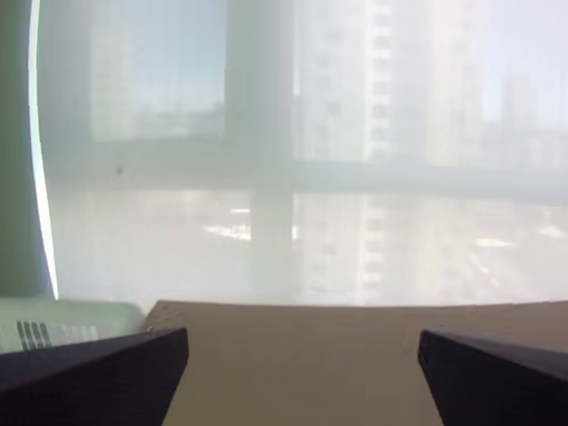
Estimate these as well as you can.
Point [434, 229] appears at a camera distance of 80.5 centimetres.
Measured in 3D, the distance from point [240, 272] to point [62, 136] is 52.4 centimetres.
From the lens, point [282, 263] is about 84.7 centimetres away.
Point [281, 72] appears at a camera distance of 74.2 centimetres.
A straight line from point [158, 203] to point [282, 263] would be 29.9 centimetres long.
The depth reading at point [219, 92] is 75.8 centimetres.
